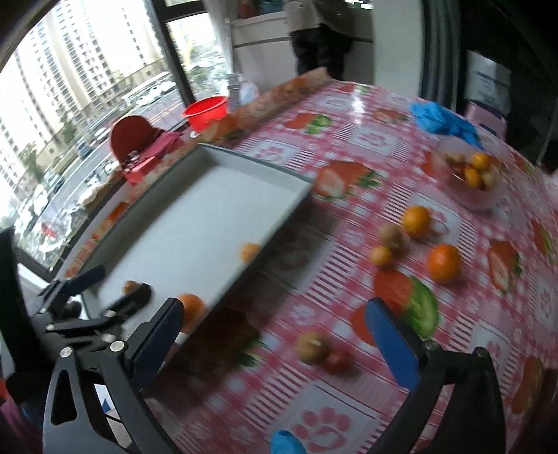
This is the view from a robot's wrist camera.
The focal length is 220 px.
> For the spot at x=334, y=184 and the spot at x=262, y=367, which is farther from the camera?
The spot at x=334, y=184.
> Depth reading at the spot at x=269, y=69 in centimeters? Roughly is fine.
126 centimetres.
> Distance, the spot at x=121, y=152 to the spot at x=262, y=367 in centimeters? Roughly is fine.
134 centimetres.
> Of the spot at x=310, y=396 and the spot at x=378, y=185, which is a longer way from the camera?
The spot at x=378, y=185.
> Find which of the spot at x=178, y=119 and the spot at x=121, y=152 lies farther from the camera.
The spot at x=178, y=119.
